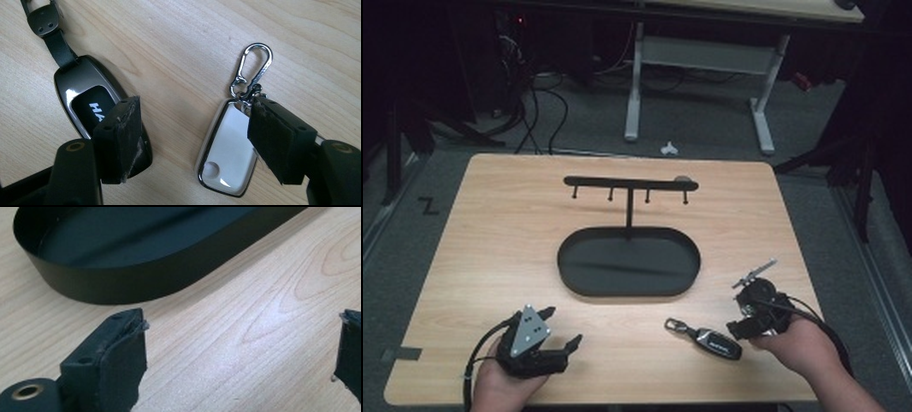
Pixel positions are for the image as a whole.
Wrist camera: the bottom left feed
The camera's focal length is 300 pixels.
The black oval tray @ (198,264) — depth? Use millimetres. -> approx. 186 millimetres
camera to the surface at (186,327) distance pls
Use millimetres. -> approx. 172 millimetres
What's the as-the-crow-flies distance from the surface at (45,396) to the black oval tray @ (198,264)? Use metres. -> approx. 0.135 metres
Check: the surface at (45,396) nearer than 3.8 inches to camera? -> yes
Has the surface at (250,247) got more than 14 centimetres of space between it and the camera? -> yes
